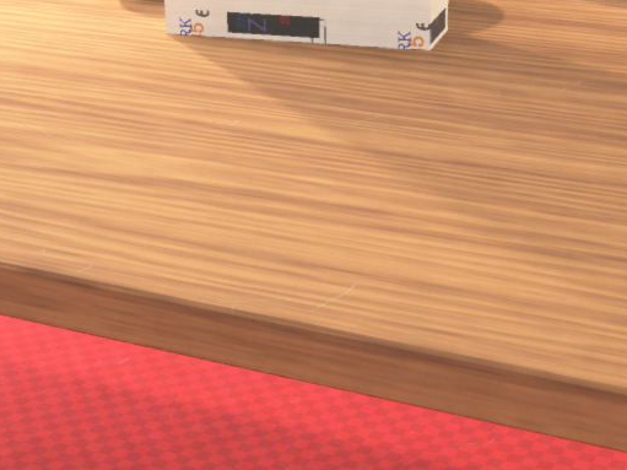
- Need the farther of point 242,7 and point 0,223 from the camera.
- Point 242,7, by depth.
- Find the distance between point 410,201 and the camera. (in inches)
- It's roughly 33.4 inches from the lens.
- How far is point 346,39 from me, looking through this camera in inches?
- Somewhere near 44.1 inches.
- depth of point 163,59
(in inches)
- Roughly 43.4 inches.
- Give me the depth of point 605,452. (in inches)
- Its depth is about 73.1 inches.
